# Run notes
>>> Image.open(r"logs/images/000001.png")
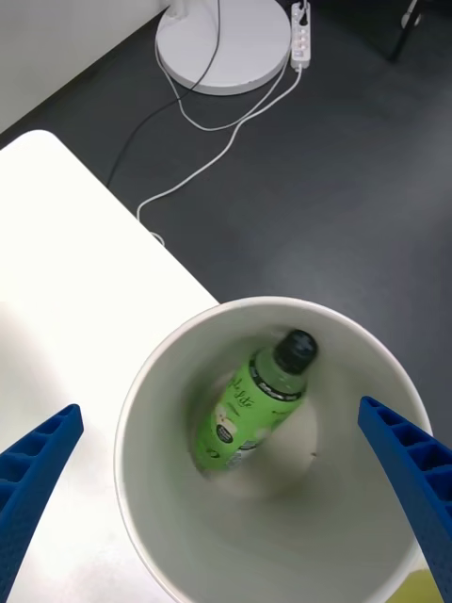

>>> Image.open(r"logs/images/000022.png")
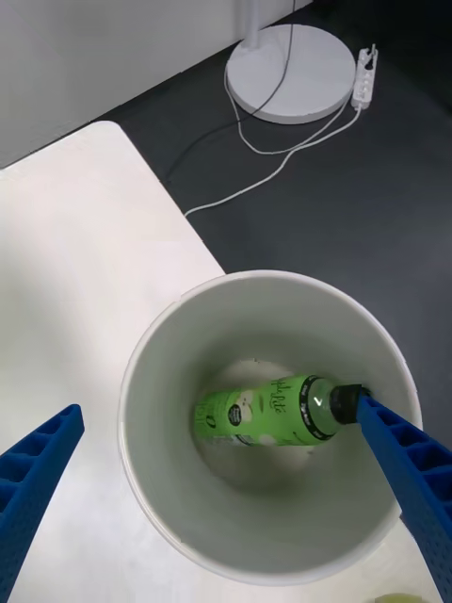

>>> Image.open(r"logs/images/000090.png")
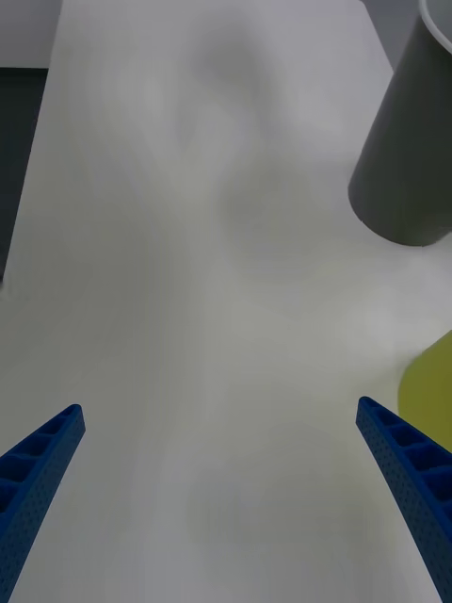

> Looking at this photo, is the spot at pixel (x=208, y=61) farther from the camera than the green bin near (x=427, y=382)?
Yep.
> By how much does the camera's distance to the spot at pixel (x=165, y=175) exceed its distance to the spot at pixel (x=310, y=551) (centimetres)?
18 centimeters.
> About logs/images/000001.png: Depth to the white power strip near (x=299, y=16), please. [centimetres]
159 centimeters.
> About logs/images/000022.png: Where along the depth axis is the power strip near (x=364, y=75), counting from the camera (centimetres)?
162 centimeters.
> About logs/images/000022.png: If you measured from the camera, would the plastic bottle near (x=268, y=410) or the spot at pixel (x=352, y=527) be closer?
The spot at pixel (x=352, y=527).
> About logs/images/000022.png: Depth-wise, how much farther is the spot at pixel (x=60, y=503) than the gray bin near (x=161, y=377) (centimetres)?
12 centimeters.
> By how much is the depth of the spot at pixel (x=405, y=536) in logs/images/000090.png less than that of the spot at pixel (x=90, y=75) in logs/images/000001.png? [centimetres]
125 centimeters.
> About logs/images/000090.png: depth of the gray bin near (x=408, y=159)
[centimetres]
40 centimeters.
